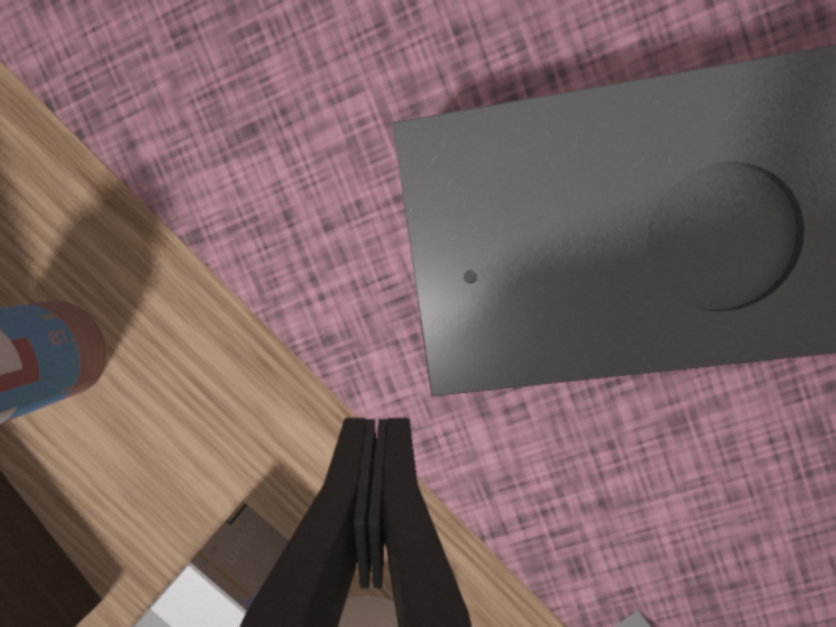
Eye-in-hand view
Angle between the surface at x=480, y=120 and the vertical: 90°
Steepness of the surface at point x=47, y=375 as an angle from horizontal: 90°
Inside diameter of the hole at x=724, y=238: 4 cm
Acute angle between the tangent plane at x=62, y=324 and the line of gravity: 1°
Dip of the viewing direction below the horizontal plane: 80°
